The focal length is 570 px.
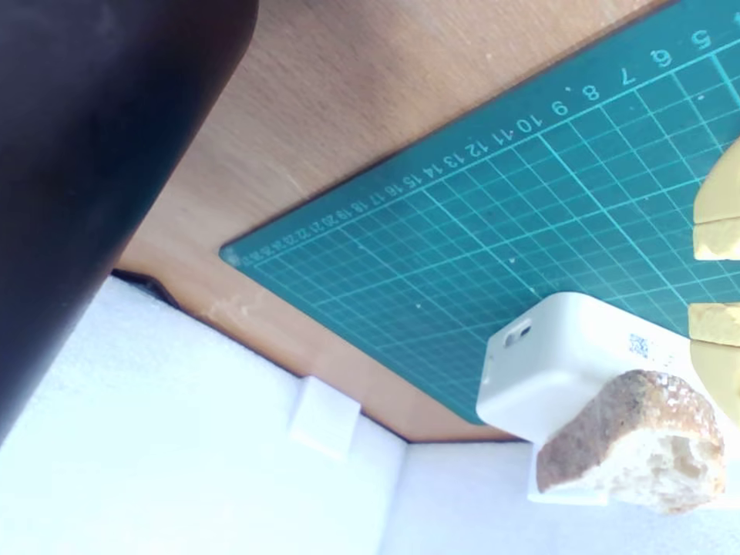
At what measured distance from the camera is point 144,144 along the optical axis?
158mm

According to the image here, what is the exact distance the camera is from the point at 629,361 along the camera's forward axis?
33.6 centimetres

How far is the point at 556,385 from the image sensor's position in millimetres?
331

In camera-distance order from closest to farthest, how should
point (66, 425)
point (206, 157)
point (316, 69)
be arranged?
point (316, 69), point (206, 157), point (66, 425)

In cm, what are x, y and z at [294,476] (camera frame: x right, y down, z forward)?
(-7.7, 20.5, 58.9)

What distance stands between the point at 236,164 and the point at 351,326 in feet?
0.599

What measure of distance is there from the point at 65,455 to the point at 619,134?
1.481 feet

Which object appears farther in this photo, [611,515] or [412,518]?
[412,518]

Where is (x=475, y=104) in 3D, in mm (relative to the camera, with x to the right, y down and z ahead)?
(48, -79, 263)

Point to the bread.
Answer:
(635, 447)

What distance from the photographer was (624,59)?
22.3 cm

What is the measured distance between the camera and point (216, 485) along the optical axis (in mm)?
532

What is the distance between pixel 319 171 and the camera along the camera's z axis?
1.096 ft

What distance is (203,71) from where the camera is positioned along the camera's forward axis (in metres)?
0.180

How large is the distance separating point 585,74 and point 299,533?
0.510 metres

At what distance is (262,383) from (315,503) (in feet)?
0.456

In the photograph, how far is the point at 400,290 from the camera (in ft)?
1.349

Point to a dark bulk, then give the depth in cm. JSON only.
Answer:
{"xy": [20, 193], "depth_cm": 12.6}

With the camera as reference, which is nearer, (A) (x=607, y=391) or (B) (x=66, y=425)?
(A) (x=607, y=391)
